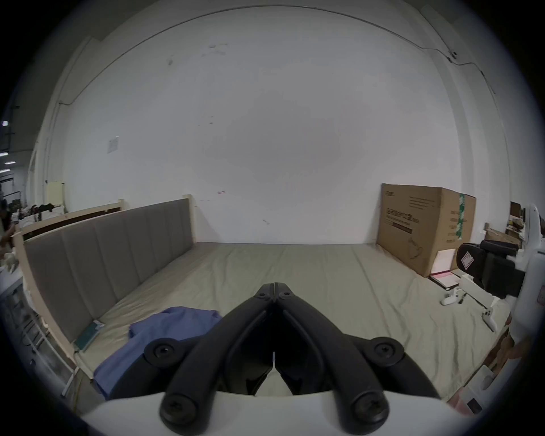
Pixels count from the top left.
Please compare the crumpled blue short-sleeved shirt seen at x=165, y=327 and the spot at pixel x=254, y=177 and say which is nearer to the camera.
the crumpled blue short-sleeved shirt seen at x=165, y=327

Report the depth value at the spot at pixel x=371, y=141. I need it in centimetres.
100.5 centimetres

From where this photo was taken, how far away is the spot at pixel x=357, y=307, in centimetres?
48.5 centimetres

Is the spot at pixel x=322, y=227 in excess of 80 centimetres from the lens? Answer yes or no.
yes

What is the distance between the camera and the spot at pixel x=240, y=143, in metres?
1.057 metres

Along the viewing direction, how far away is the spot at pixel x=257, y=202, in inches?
44.7 inches

